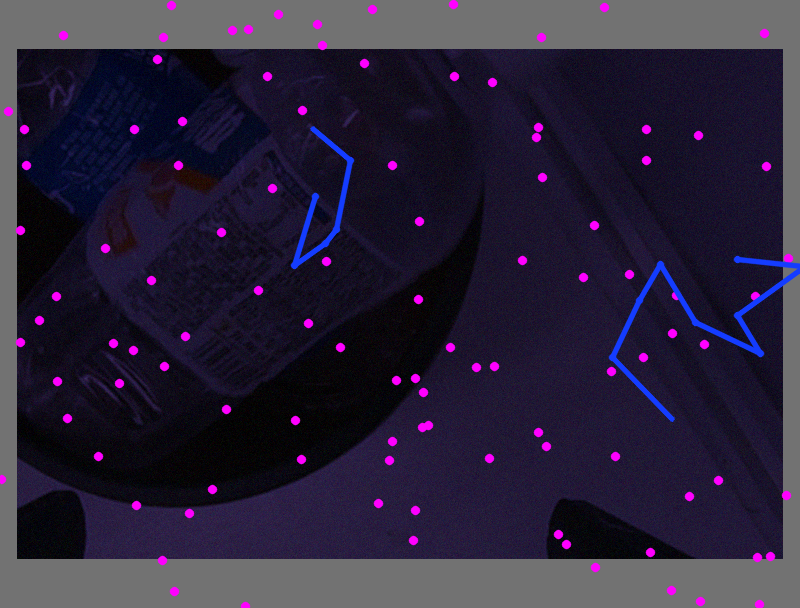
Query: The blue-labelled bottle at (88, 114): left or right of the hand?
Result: Left.
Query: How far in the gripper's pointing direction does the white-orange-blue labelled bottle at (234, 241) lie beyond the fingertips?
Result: Approx. 7.6cm.
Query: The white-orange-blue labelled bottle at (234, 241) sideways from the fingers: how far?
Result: 2.0cm left.
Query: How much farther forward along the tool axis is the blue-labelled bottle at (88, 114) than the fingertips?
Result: Approx. 13.7cm.
